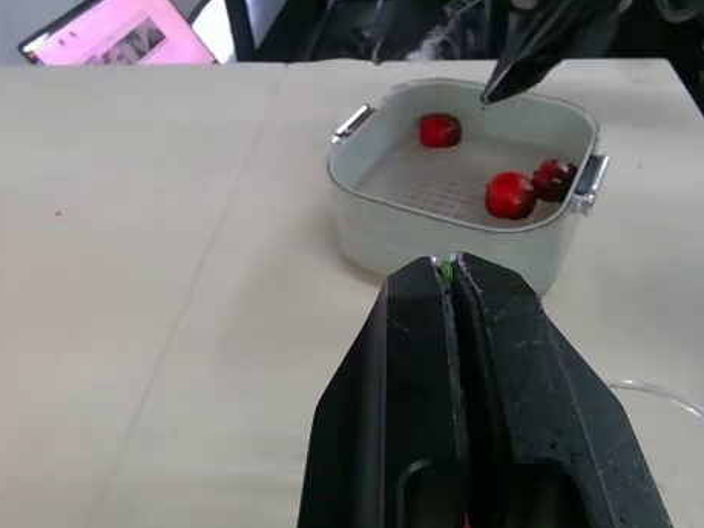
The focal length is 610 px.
How far is the spot at x=232, y=330 from me, looking through this camera? Reply in plain English. In camera coordinates, the spot at x=232, y=330 has a depth of 0.369 metres.
Need depth of the spot at x=394, y=350 from the camera. Reply in plain English. The spot at x=394, y=350 appears at a camera distance of 0.069 metres.
Depth of the spot at x=212, y=280 from the viewer? Reply in plain English. Seen from the camera, the spot at x=212, y=280 lies at a depth of 0.402 metres.
If I'm looking through this camera, how far away is the spot at x=611, y=306? Reply in plain English. The spot at x=611, y=306 is at a depth of 0.357 metres.
Which sits closer to the camera, the spot at x=424, y=89 or the spot at x=440, y=370, in this frame? Reply in plain English. Of the spot at x=424, y=89 and the spot at x=440, y=370, nearest the camera position is the spot at x=440, y=370.
Depth estimate for the spot at x=450, y=155, please. Reply in plain English. The range from the camera to the spot at x=450, y=155 is 0.437 metres.
